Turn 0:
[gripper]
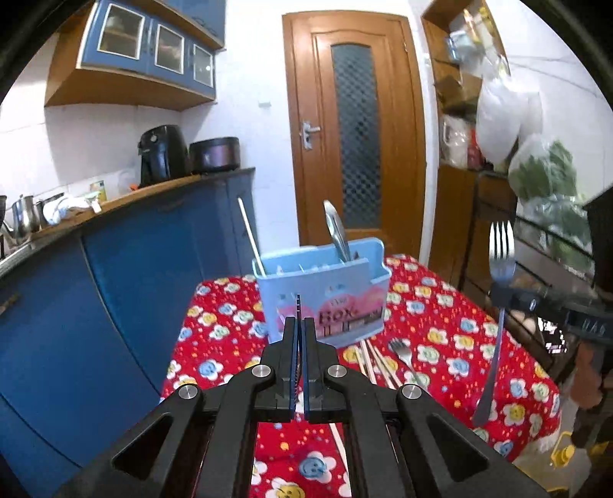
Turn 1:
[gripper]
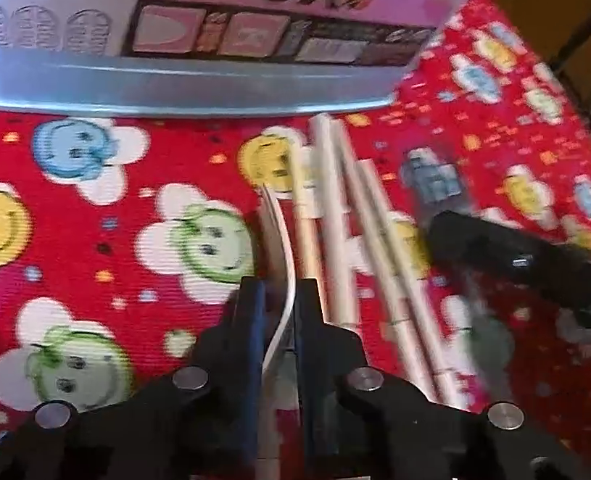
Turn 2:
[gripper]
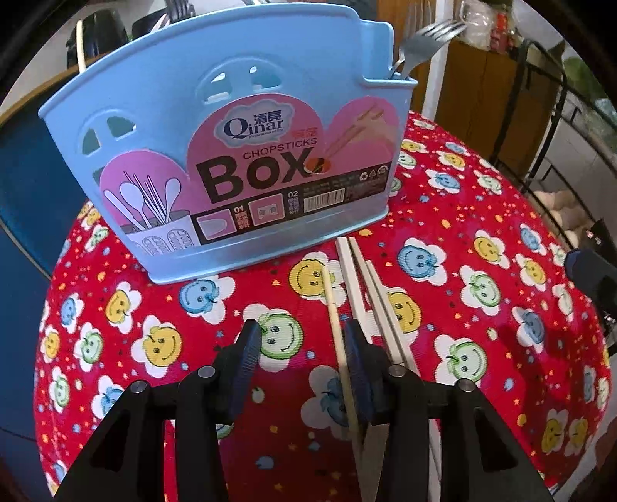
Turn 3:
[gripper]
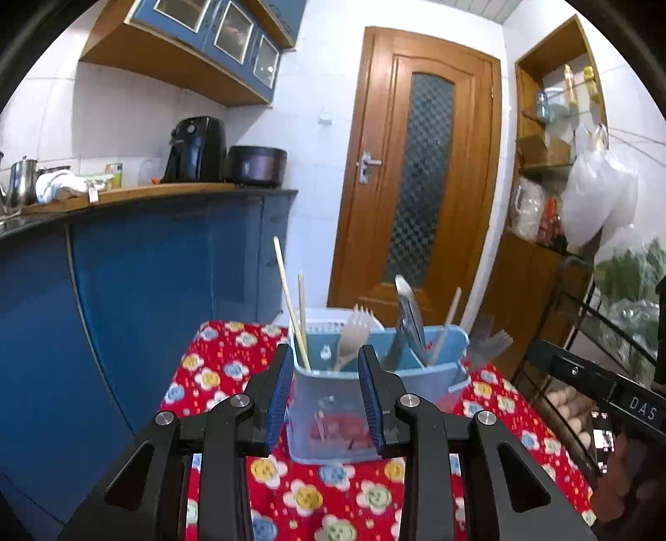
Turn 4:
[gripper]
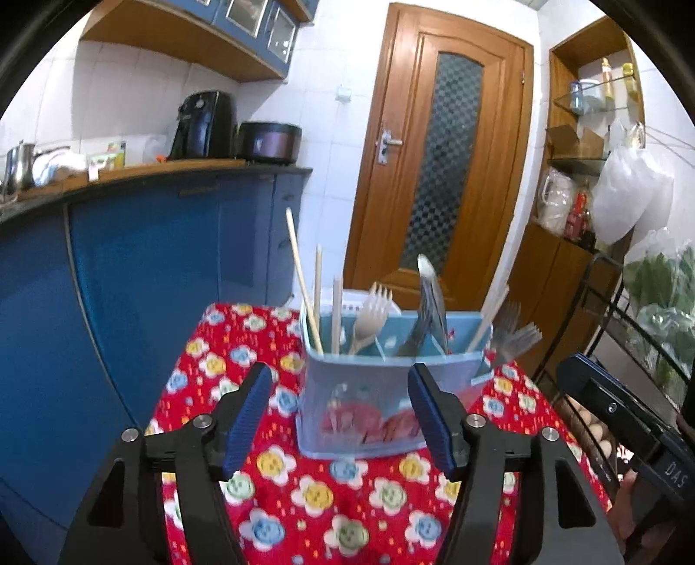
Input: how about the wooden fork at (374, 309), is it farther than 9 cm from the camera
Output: Yes
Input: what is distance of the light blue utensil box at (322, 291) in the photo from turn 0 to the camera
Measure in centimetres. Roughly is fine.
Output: 30 cm
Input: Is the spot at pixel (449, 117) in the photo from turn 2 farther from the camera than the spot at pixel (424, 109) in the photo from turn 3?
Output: No
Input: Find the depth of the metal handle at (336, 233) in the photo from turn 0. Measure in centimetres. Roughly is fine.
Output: 35 cm
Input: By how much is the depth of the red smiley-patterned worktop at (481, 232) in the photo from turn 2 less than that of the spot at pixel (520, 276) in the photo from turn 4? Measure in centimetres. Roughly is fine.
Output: 97 cm
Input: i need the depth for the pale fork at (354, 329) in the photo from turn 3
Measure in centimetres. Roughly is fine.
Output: 24 cm
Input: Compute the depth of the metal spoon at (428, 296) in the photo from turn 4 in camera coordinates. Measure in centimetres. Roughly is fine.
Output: 25 cm
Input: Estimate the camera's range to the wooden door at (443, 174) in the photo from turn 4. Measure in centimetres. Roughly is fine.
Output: 122 cm
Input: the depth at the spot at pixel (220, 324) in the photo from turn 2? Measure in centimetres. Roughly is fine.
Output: 13 cm
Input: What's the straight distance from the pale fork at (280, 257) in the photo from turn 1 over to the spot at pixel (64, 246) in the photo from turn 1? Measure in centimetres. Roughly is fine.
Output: 6 cm
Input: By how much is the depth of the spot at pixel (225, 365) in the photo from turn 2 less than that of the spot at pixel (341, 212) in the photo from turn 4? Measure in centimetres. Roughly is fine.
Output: 134 cm
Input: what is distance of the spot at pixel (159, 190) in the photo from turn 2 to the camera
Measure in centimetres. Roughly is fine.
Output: 9 cm
